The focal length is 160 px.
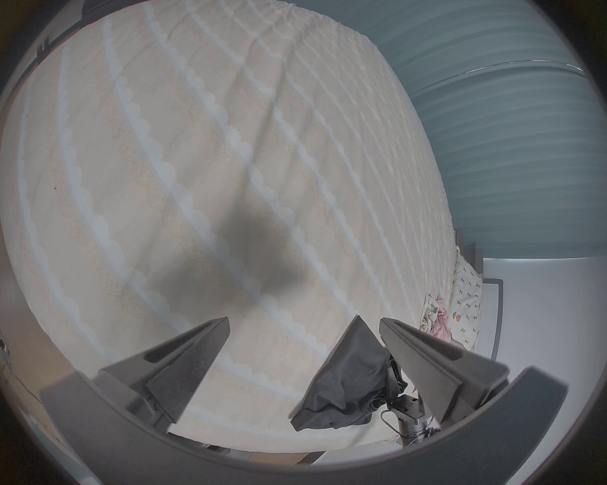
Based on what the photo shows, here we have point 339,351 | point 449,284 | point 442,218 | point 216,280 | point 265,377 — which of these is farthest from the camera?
point 449,284

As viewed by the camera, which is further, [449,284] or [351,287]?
[449,284]

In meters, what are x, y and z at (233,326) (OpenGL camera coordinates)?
(-0.070, -0.084, -0.146)

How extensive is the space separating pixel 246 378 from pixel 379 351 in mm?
271

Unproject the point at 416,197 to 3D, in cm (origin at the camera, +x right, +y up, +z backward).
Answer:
(35.4, 14.3, -44.0)

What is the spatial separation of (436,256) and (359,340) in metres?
0.599

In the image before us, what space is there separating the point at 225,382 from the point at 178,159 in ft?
0.757

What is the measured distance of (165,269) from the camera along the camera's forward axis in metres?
0.114

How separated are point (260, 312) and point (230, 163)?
157mm

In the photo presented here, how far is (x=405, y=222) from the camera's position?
0.375m

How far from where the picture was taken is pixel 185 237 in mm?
125

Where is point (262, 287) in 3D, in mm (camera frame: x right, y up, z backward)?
(-43, -47, -166)

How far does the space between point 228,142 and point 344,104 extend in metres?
0.258

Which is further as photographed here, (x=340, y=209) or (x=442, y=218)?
(x=442, y=218)

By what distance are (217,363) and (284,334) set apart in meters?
0.081

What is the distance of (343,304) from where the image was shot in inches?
9.34

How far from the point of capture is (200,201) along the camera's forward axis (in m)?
0.133

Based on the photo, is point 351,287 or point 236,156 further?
point 351,287

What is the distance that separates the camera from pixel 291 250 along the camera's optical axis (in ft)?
0.617

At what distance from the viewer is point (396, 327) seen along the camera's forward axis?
2.95 inches

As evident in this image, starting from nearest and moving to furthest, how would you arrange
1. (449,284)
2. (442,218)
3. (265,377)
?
(265,377) < (442,218) < (449,284)

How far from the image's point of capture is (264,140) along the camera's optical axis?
167 millimetres

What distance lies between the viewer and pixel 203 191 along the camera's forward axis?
0.134 meters
